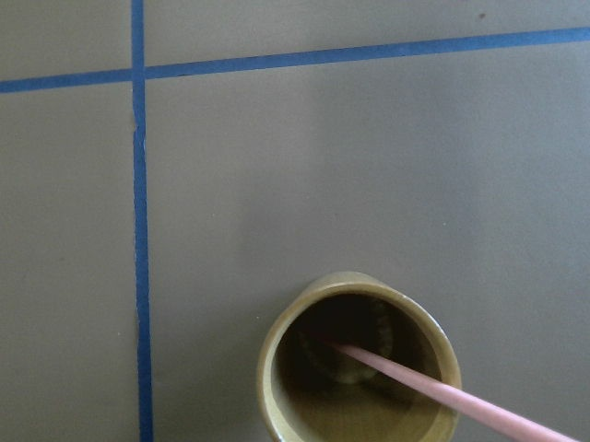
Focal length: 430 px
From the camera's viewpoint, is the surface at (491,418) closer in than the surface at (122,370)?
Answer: yes
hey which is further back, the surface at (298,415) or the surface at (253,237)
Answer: the surface at (253,237)
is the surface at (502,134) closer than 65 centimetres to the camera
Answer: yes
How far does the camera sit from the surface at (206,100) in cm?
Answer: approx. 32.3 centimetres
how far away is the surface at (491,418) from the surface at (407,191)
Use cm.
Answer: approx. 18.9 centimetres
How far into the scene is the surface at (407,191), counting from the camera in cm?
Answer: approx. 30.7 centimetres
